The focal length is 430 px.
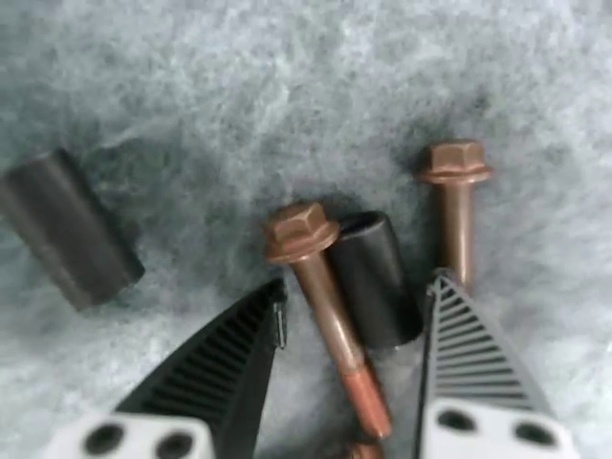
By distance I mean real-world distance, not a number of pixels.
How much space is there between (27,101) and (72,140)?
1.3 cm

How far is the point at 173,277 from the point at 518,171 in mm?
101

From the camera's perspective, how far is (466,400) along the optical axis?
7.9cm

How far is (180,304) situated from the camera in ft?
0.373

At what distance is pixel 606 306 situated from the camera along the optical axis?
13.6cm

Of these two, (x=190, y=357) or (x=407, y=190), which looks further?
(x=407, y=190)

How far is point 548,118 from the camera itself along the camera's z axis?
12.3 centimetres

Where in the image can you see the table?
(287,76)

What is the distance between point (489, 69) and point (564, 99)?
0.083 ft

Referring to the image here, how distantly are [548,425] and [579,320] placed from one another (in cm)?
7.9

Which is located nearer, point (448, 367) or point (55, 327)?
point (448, 367)

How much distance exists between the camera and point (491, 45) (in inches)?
4.63

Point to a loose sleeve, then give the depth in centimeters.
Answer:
[378, 277], 11.4 centimeters

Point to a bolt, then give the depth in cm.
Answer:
[325,306], 11.7 cm

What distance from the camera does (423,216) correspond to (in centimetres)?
12.2

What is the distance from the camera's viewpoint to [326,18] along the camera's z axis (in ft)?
0.359

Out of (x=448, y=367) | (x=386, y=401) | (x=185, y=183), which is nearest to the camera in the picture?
(x=448, y=367)

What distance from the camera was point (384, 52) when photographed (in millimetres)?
113

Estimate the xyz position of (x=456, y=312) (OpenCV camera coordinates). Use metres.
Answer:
(0.037, 0.020, 0.104)

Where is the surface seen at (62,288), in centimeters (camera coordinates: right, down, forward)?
(-5.6, 1.3, 10.0)
